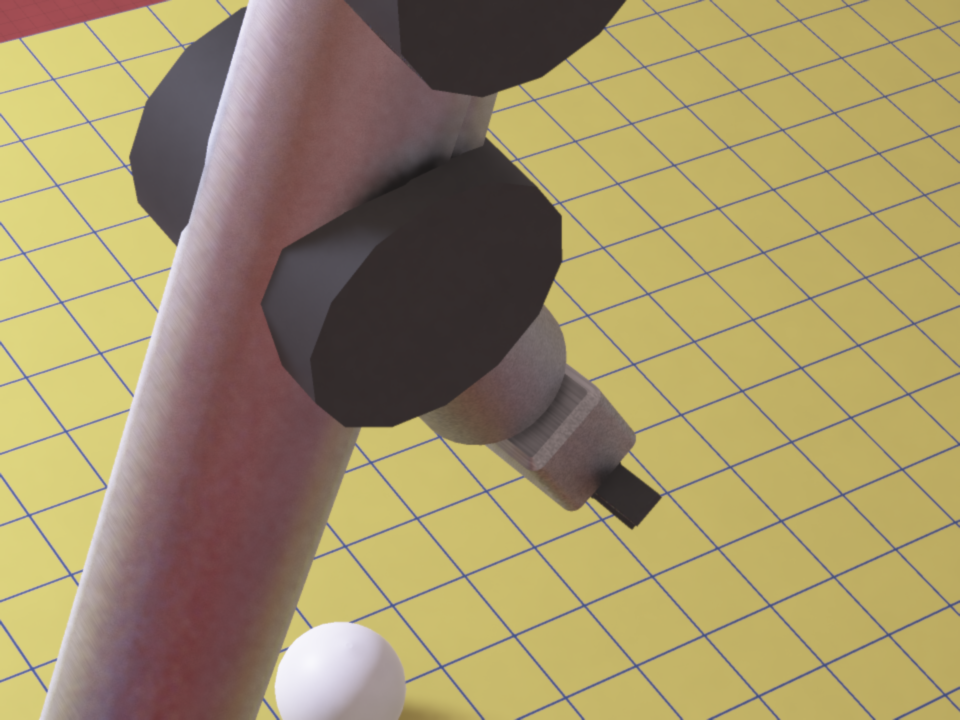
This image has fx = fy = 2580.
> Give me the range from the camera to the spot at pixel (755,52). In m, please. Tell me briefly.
1.99 metres from the camera.
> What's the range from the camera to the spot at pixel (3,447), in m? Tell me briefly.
I'd estimate 1.56 metres.
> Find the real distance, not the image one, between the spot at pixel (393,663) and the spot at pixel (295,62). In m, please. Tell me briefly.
Looks like 0.64 metres.
